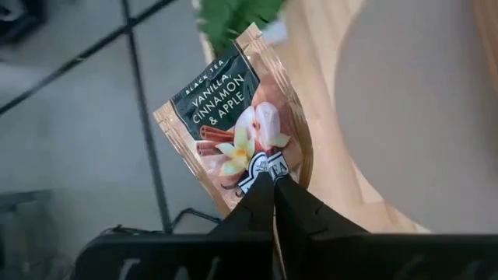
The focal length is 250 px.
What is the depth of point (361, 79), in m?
0.324
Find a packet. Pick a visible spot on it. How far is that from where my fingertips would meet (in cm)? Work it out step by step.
Where the fingertips would meet: at (274, 186), depth ≈ 11.0 cm
Packet: at (232, 120), depth ≈ 11.3 cm
Forward = object depth − fingertip depth = 11.3 − 11.0 = 0.3 cm
Right of the fingertips ≈ -1.9 cm
Down from the fingertips ≈ -2.9 cm
Straight-line distance = √(forward² + right² + down²) = √(0.3² + (-1.9)² + (-2.9)²) = 3.5 cm
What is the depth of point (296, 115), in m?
0.111
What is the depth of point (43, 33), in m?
2.213
